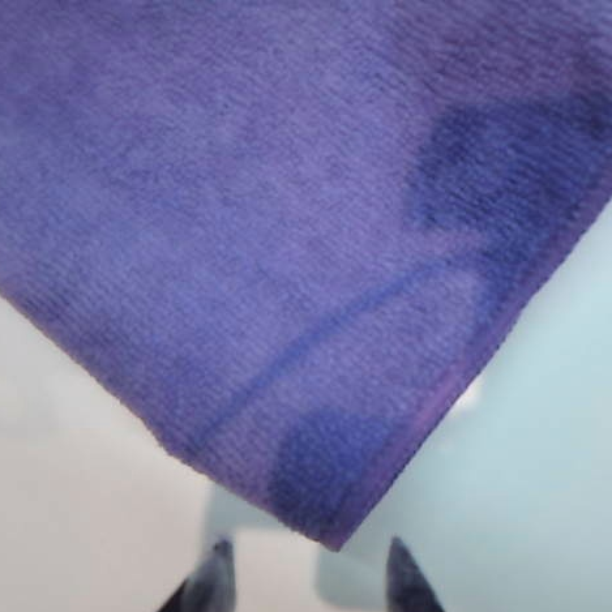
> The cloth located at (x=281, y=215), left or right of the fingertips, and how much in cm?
Probably 1.6 cm left.
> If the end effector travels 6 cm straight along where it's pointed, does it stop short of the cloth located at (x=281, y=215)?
Yep
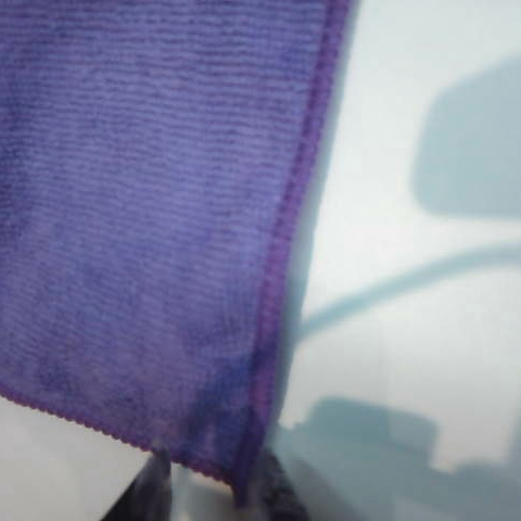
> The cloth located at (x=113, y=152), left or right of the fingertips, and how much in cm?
Probably 3.1 cm left.
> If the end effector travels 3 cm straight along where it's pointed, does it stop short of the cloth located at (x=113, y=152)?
Yep
